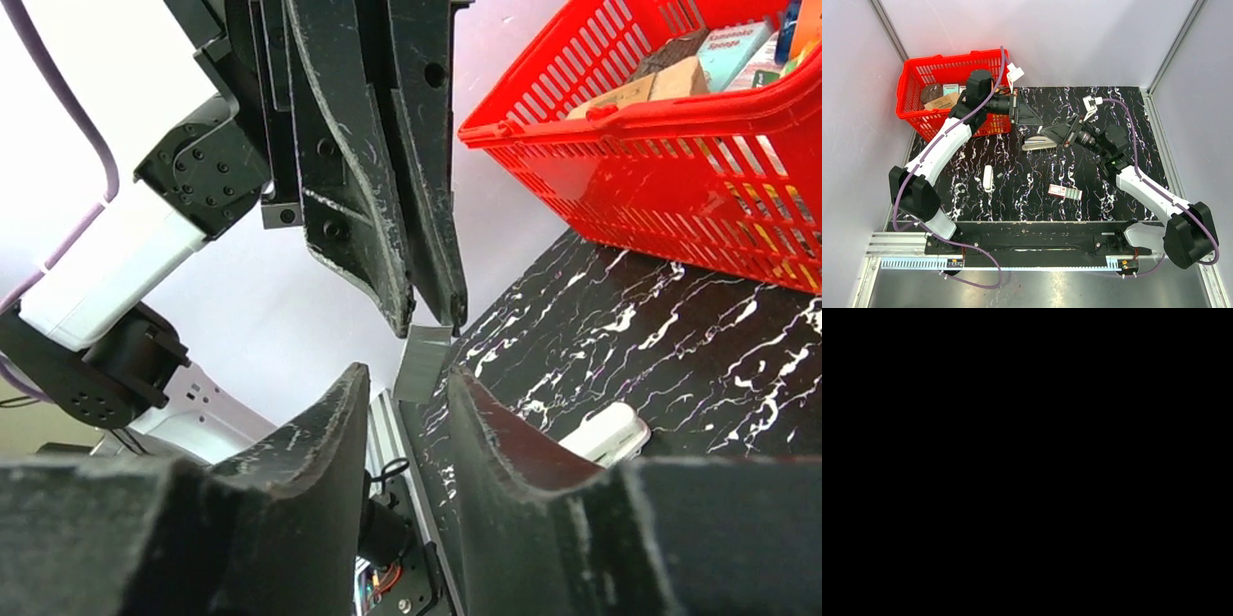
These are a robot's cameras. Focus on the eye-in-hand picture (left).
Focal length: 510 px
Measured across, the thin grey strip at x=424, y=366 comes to 1.2cm.
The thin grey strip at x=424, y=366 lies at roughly 13.7cm from the camera.
